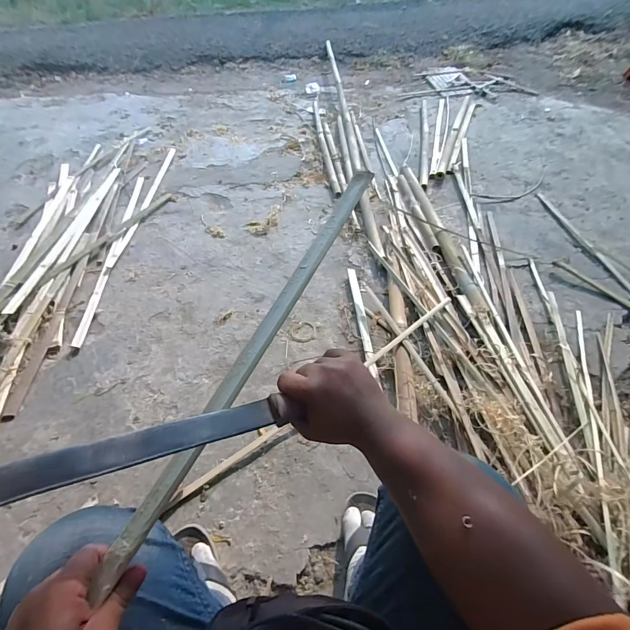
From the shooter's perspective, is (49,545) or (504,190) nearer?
(49,545)

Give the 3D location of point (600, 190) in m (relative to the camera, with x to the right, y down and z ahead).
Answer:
(1.361, -0.593, 1.740)

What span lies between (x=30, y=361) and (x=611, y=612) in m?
1.295

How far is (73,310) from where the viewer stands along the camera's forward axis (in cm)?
118.6

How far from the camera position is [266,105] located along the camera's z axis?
100.09 inches

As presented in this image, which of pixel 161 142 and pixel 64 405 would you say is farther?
pixel 161 142

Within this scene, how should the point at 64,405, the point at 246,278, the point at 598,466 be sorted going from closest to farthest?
the point at 598,466 → the point at 64,405 → the point at 246,278

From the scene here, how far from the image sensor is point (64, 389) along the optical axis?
3.231ft

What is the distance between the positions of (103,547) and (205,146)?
212.8cm

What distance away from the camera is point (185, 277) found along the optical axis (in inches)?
50.84

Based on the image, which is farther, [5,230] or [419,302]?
[5,230]

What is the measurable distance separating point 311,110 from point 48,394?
225.9cm

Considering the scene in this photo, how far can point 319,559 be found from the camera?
0.747m

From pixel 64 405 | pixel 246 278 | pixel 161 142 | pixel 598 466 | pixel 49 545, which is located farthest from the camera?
pixel 161 142

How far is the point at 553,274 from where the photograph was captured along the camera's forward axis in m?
1.301

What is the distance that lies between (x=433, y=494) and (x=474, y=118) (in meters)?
2.588

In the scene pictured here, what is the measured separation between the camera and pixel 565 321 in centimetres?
114.7

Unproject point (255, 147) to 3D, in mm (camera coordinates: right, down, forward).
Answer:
(-332, -933, 2031)

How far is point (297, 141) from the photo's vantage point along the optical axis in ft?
6.806

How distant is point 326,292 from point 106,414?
2.377ft

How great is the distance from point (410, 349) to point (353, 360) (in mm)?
631

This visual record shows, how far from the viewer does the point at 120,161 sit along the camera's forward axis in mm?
1916

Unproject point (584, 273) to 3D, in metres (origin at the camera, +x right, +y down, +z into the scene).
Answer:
(0.948, -0.147, 1.281)
